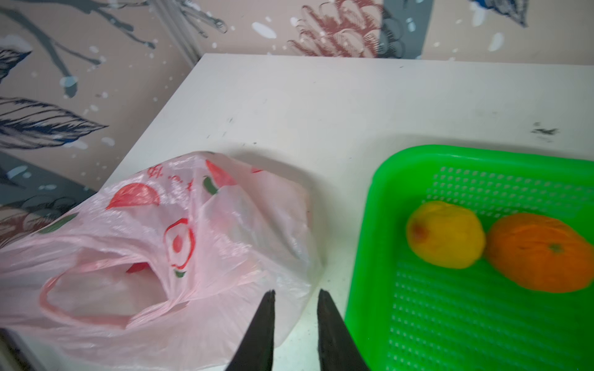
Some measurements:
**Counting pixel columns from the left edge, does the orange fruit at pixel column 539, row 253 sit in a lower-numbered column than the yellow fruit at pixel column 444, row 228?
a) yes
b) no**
b) no

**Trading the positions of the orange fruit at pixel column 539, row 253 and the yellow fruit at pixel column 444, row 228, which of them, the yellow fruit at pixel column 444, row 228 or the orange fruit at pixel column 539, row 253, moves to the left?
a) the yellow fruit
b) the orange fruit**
b) the orange fruit

